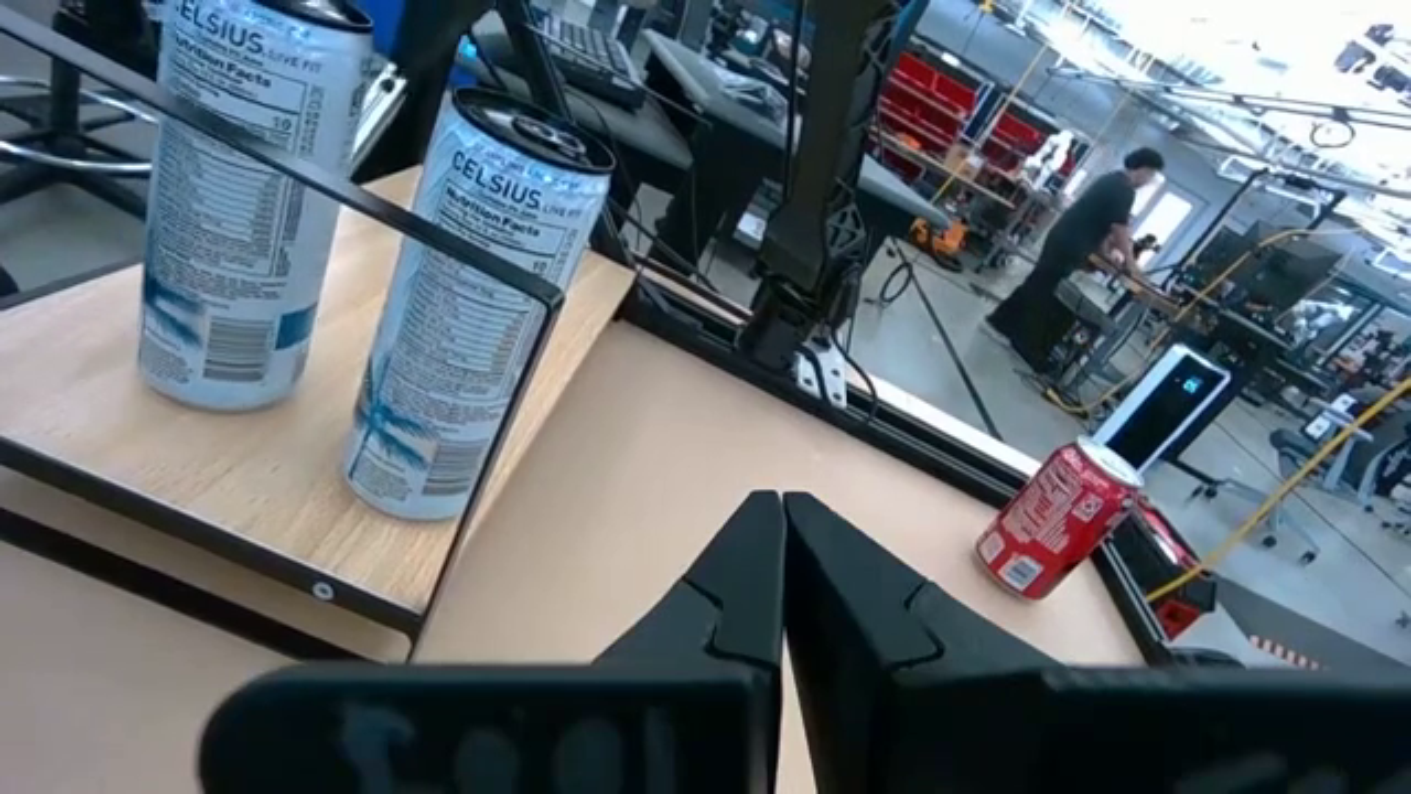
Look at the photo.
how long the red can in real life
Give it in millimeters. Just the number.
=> 126
